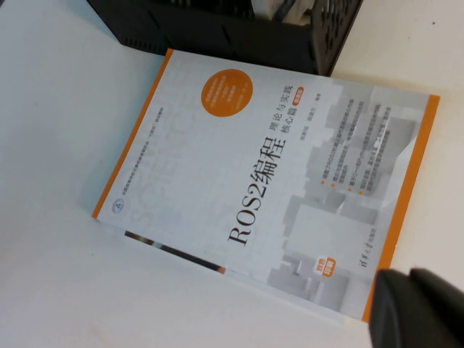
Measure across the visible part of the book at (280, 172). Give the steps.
Actual size ≈ 26.1 cm
Edges: (133, 128), (405, 211)
Size in pixels = √((405 - 133)² + (211 - 128)²) = 284 px
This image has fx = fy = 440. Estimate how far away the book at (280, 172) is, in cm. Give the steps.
Distance = focal length × actual size / size in pixels = 440 × 26.1 / 284 = 40.4 cm
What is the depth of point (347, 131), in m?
0.373
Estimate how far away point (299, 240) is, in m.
0.355
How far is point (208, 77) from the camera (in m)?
0.428
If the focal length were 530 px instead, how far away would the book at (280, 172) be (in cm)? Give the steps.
Distance = focal length × actual size / size in pixels = 530 × 26.1 / 284 = 48.7 cm
